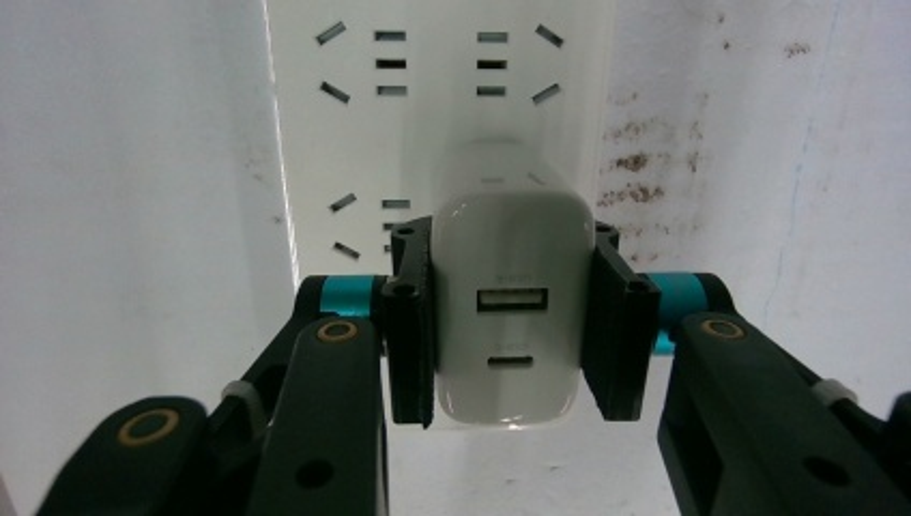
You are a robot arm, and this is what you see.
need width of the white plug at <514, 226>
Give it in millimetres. 29 millimetres
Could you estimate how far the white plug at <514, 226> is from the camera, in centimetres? 8.7 centimetres
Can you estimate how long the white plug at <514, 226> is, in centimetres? 7.1 centimetres
